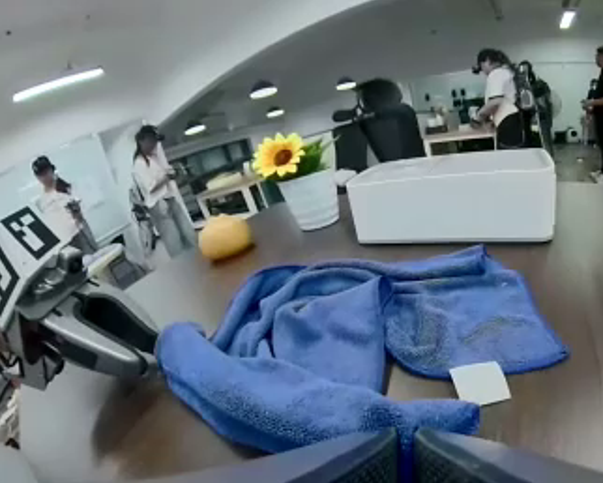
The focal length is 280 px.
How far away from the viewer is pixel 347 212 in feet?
1.943

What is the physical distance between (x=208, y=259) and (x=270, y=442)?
19.68 inches

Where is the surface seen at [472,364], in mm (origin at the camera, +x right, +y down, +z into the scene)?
(99, 73, 136)

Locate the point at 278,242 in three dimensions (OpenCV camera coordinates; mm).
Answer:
(-43, 1, 543)

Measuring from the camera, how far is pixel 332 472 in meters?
0.065

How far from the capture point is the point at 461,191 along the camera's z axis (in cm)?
27.7

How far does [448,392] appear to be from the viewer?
132 millimetres

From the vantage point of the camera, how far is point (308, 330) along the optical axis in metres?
0.222

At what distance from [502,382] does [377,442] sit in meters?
0.093

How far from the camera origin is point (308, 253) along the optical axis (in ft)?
1.423

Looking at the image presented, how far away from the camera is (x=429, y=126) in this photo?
2.706m

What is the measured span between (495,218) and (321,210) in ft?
1.045

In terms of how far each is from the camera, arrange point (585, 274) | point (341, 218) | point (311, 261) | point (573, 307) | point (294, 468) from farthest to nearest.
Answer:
point (341, 218) > point (311, 261) > point (585, 274) > point (573, 307) > point (294, 468)

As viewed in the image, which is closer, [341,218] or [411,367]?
[411,367]

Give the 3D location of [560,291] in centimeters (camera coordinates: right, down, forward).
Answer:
(20.6, 3.4, 16.2)

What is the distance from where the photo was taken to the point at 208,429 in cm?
18.3

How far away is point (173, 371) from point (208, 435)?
0.177 feet

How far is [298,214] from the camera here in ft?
1.783

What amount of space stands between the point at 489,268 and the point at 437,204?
11.0 centimetres

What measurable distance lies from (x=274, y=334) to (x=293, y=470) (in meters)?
0.165

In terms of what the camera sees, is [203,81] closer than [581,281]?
No

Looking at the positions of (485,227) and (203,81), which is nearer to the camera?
(485,227)

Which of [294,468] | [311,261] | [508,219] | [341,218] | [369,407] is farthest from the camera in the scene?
[341,218]
